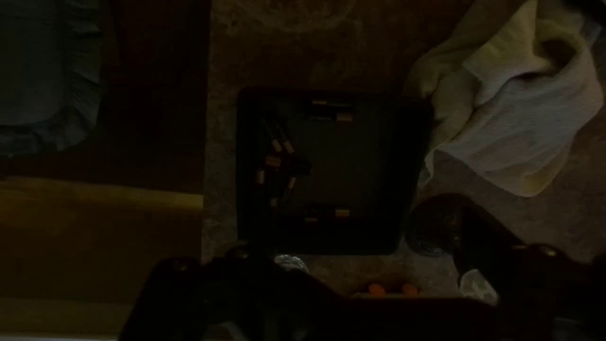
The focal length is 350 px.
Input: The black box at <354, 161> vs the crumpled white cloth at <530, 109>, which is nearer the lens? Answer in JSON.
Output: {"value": "crumpled white cloth"}
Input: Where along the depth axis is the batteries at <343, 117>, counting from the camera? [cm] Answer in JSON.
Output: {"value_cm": 34}
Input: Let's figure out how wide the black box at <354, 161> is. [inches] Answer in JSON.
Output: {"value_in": 7}
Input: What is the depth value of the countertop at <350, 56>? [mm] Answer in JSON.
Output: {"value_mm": 326}
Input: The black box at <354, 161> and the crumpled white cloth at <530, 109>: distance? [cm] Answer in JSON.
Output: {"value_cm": 16}
